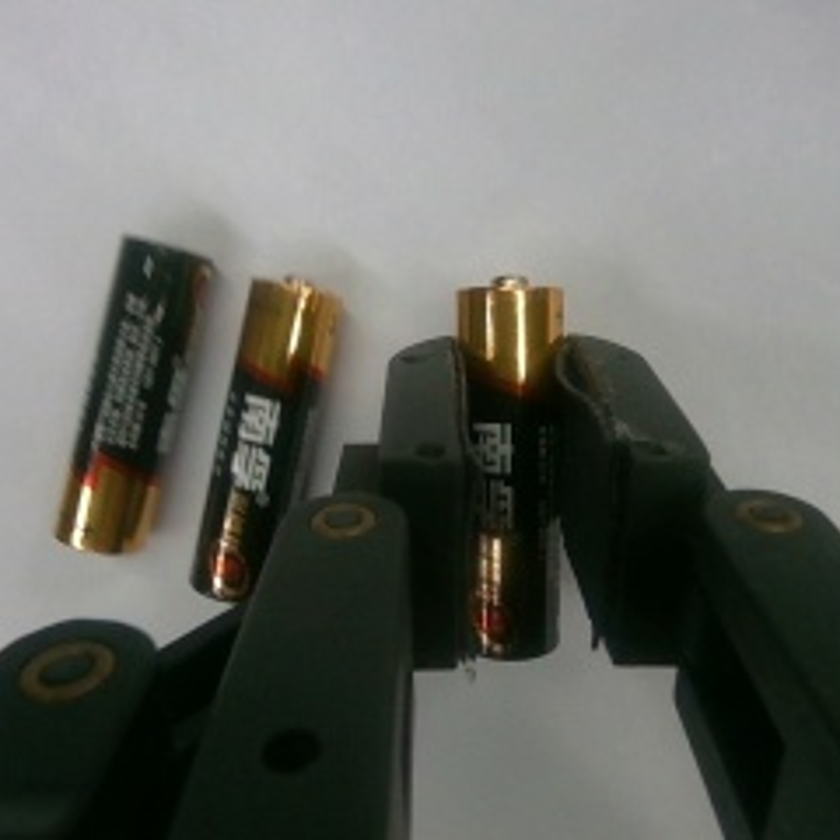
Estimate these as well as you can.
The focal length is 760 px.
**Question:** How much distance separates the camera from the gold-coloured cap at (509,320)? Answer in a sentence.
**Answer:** The camera is separated from the gold-coloured cap at (509,320) by 9 centimeters.

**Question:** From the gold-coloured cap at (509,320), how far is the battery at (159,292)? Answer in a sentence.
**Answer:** Between the gold-coloured cap at (509,320) and the battery at (159,292), the distance is 6 centimeters.

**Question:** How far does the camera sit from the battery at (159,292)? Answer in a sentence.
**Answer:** From the look of it, the battery at (159,292) is 11 centimeters from the camera.

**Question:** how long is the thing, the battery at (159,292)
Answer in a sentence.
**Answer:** The span of the battery at (159,292) along its longest direction is 5 centimeters.

